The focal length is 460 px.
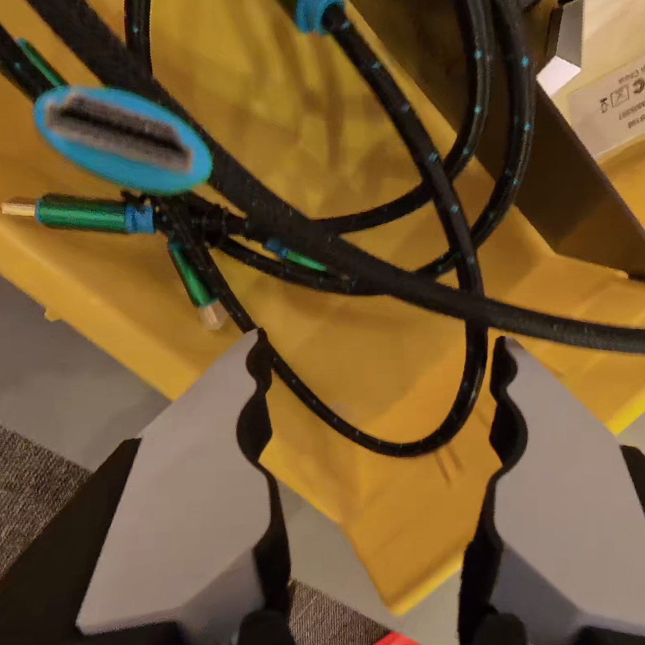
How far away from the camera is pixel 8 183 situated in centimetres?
18.1

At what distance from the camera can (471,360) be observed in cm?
13.6

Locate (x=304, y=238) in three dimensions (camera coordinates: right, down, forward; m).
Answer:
(-0.002, -0.016, 0.098)

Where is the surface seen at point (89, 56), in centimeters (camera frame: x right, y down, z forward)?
(-3.5, -4.1, 8.4)

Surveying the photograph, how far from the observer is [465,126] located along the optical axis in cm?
12.1

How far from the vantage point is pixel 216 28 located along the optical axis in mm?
195

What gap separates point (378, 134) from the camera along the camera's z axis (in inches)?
7.88

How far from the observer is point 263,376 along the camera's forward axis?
124 mm

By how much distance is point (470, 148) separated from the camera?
0.125 meters

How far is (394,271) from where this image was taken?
103mm

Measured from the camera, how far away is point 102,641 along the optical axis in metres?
0.058

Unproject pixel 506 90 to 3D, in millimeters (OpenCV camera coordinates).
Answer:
(52, -62, 128)
